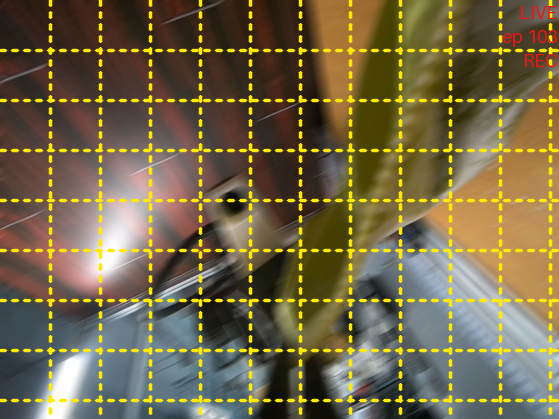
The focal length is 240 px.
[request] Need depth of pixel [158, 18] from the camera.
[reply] ~456 mm
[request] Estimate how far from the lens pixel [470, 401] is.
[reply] ~416 mm
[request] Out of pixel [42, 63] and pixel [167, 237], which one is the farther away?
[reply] pixel [167, 237]
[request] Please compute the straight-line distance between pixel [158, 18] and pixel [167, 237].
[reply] ~508 mm
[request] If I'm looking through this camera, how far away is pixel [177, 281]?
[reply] ~824 mm
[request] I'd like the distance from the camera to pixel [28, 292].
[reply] ~709 mm
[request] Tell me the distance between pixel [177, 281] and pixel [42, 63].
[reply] ~610 mm
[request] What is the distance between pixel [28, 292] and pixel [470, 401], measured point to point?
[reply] ~1103 mm
